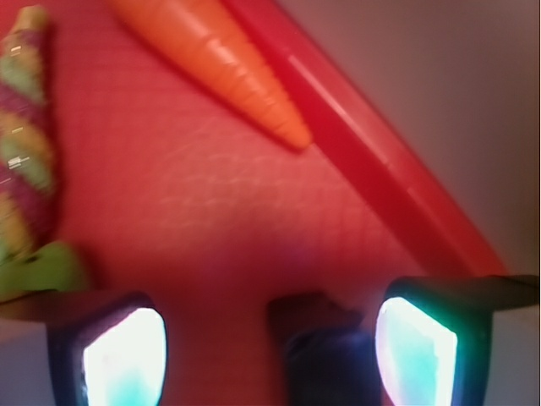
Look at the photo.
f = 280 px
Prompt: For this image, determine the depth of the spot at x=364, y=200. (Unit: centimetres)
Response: I'd say 10.8 centimetres.

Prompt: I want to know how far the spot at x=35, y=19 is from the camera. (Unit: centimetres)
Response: I'd estimate 9.1 centimetres.

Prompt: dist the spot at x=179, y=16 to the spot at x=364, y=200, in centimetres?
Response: About 9.1 centimetres.

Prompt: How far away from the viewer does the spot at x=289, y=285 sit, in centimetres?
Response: It's about 10.5 centimetres away.

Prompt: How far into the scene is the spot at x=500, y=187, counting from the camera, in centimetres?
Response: The spot at x=500, y=187 sits about 10.9 centimetres away.

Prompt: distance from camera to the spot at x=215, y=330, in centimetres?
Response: I'd estimate 10.2 centimetres.

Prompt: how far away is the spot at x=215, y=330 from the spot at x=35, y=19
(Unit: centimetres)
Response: 13.4 centimetres or so.

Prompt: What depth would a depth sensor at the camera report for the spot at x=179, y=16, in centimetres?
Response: 8.5 centimetres from the camera.

